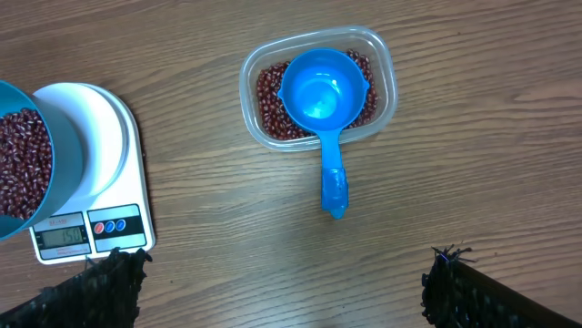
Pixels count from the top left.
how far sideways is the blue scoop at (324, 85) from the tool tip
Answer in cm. 3.9 centimeters to the right
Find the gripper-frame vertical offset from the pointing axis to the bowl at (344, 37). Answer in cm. 6.2 centimeters up
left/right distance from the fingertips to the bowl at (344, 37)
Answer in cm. 5.7 centimeters to the right
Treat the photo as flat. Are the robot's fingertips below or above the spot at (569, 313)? above
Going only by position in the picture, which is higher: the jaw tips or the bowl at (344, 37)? the bowl at (344, 37)
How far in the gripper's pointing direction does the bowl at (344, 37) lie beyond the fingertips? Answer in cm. 26.6 centimeters
